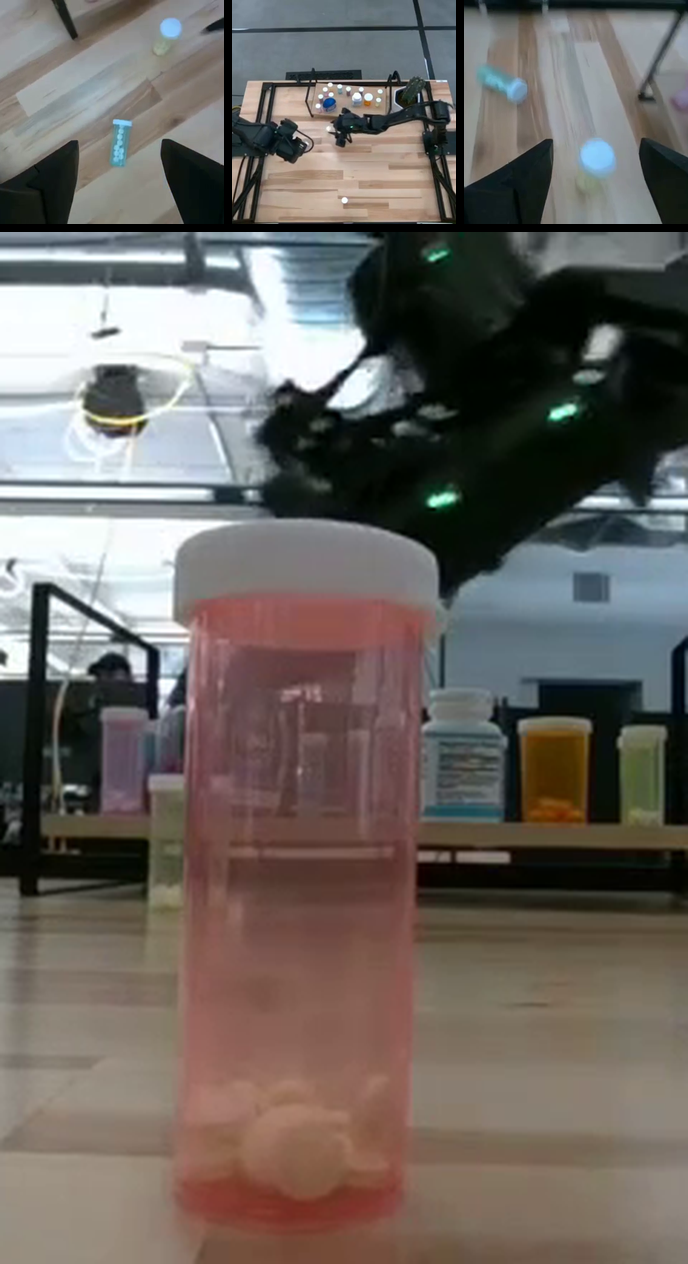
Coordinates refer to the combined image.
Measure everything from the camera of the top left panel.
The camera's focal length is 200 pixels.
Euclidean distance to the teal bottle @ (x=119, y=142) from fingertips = 17.3 cm
